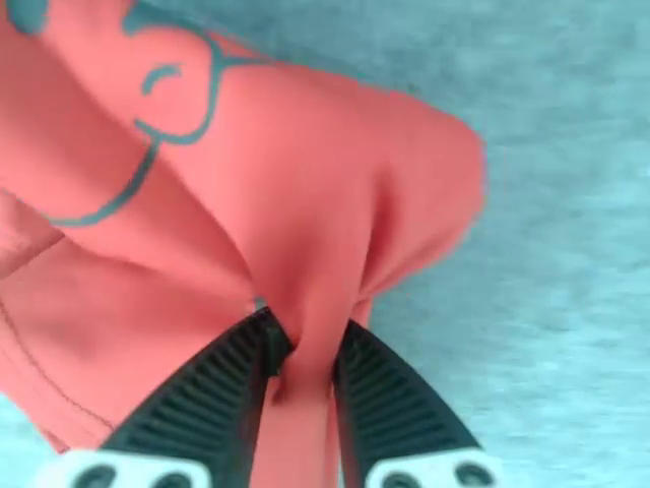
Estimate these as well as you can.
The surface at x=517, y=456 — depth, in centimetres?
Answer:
21.7 centimetres
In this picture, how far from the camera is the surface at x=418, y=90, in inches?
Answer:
5.5 inches
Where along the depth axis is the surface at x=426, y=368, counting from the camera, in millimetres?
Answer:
194 millimetres
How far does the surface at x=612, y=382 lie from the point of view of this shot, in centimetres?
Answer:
19.3 centimetres
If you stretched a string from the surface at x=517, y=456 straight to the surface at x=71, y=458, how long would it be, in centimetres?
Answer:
20.6 centimetres
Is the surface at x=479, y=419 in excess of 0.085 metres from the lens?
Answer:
yes
